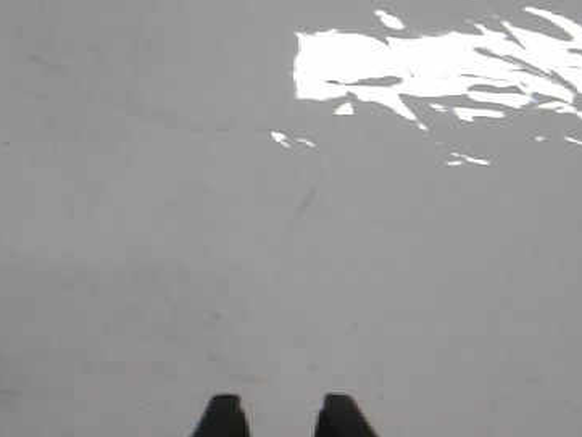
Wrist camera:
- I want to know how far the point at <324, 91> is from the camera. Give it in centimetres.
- 23.3cm
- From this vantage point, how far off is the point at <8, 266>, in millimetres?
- 219mm
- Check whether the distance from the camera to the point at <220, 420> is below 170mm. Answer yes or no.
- yes
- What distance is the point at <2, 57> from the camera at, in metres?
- 0.230m
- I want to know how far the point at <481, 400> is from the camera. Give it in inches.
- 8.5in
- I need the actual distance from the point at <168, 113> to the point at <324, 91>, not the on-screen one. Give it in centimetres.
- 4.6cm
